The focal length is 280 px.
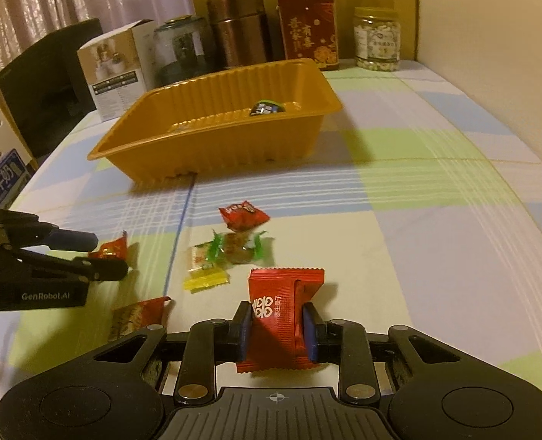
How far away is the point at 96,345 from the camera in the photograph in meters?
0.175

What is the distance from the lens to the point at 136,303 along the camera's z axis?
0.201 meters

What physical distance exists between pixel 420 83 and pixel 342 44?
21.3cm

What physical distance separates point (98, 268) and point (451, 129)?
1.402 ft

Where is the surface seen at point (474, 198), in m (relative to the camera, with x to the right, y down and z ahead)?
(0.197, -0.024, 0.226)

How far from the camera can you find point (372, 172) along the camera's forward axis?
0.884ft

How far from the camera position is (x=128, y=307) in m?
0.196

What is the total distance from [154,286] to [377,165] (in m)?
0.239

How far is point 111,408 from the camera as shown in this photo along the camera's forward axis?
0.142 feet

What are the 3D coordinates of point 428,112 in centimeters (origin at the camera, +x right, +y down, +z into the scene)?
(23.3, -16.6, 36.0)

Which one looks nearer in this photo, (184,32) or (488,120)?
(488,120)

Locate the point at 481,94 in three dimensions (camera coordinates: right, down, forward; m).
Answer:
(0.373, -0.234, 0.374)

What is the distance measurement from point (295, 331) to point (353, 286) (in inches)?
2.96

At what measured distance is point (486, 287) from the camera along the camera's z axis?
16.2cm

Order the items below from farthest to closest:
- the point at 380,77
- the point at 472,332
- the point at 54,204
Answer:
the point at 380,77 > the point at 54,204 > the point at 472,332

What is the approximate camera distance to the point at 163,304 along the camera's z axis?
7.49 inches

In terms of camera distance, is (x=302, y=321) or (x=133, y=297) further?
(x=133, y=297)

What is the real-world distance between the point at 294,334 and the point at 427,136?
0.999ft

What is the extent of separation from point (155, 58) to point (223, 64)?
0.469 ft

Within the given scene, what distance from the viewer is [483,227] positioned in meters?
0.201

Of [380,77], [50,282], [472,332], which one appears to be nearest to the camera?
[50,282]

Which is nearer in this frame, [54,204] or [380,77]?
[54,204]

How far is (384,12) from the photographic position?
0.419 m
